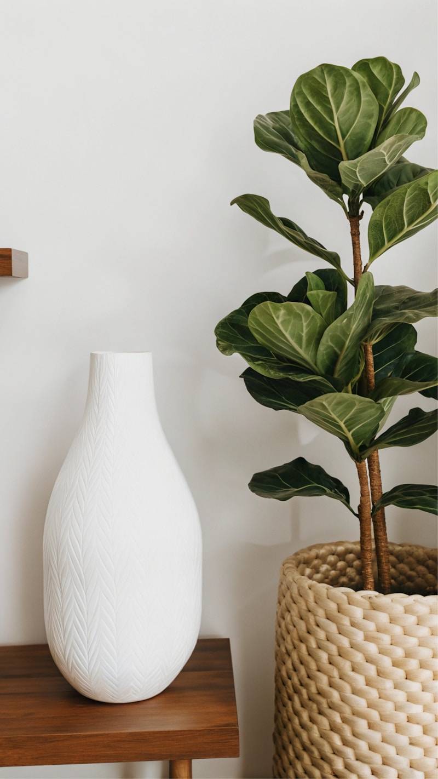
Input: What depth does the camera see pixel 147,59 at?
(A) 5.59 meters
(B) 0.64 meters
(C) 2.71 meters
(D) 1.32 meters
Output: D
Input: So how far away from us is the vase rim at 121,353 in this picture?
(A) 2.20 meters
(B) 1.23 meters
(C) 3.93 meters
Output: B
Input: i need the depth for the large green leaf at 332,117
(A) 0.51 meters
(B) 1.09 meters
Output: B
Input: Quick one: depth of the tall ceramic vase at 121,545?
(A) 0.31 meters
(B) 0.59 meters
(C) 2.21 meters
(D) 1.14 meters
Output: D
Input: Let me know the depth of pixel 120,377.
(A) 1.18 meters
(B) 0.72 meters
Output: A
